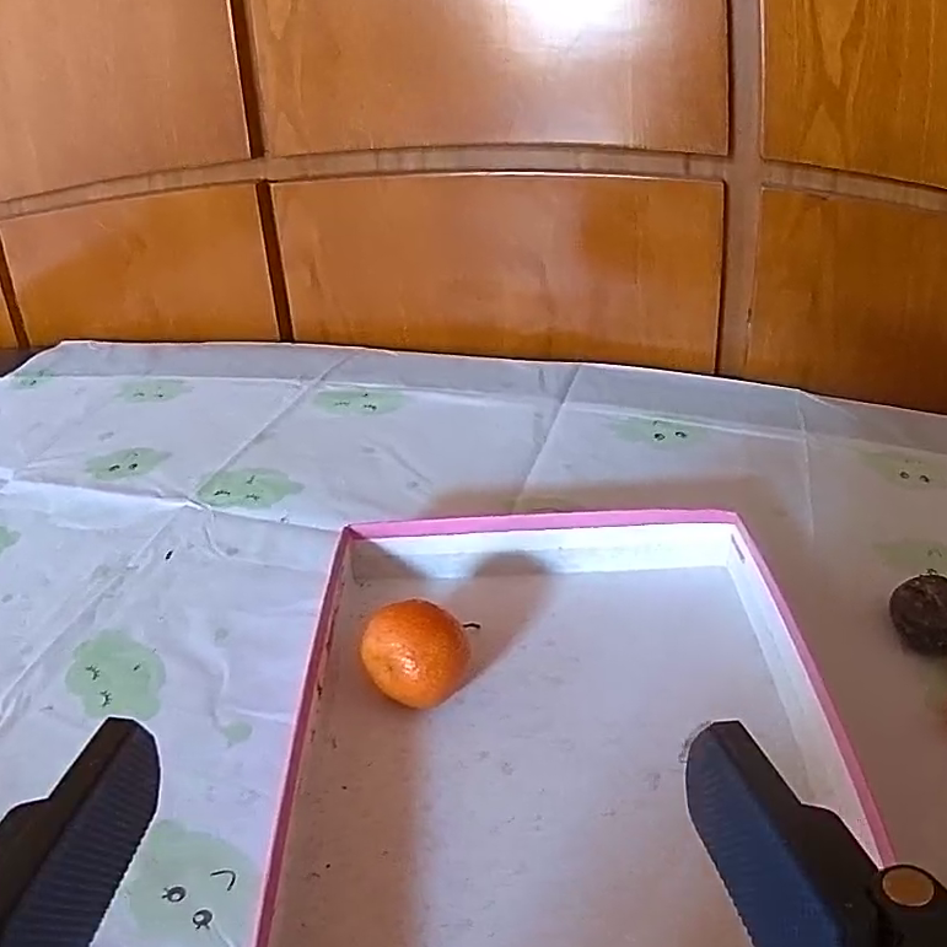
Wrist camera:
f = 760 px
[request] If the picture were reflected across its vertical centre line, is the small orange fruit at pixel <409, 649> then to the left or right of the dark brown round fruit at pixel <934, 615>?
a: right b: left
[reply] a: right
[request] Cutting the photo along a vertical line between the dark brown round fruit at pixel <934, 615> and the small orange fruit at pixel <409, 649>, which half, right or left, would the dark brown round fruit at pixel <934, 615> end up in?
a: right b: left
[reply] a: right
